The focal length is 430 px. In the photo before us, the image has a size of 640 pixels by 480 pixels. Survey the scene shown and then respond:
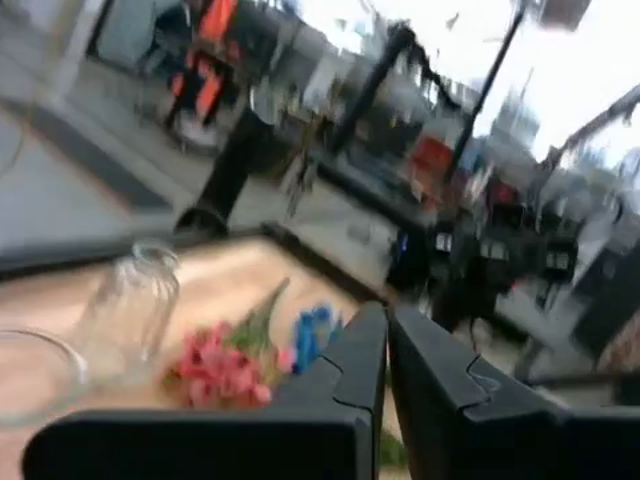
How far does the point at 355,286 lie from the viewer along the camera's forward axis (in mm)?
770

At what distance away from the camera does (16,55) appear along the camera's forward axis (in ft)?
13.05

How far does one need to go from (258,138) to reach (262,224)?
862 millimetres

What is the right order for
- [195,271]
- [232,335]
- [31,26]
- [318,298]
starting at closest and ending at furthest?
[232,335] < [195,271] < [318,298] < [31,26]

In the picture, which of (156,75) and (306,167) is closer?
(306,167)

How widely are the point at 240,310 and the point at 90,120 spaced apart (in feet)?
11.84

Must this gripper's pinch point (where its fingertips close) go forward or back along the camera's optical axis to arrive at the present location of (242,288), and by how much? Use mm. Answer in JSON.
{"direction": "forward", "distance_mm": 471}

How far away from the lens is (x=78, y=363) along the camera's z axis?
33.5cm

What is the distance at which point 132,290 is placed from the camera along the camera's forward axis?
1.060 ft

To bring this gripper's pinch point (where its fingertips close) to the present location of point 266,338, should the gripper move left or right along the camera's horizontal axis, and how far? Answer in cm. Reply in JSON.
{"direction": "left", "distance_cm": 7.3}

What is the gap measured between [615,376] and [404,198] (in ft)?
2.02

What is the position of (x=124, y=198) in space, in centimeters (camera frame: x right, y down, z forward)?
(-116.4, -25.0, 265.7)

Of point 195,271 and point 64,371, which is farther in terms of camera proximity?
point 195,271

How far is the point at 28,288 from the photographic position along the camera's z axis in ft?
1.27

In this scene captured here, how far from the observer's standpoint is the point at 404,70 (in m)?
1.12

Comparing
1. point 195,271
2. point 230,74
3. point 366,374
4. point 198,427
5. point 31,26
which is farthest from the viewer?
point 31,26

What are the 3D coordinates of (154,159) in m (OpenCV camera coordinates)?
(-1.310, -0.639, 3.512)

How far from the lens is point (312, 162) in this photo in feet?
3.74

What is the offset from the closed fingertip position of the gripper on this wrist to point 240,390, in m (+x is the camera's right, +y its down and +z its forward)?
(-0.082, 0.103, 0.247)

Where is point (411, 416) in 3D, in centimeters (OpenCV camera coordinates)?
(1.7, 3.3, 7.9)

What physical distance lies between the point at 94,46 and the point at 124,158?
2.51 m

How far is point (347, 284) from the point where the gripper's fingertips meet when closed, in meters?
0.67

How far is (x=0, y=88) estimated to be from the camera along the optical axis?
3.13 metres

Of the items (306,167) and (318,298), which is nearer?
(318,298)

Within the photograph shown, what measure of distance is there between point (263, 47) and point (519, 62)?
3380mm

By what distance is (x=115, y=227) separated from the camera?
2304 mm

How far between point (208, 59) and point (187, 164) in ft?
3.34
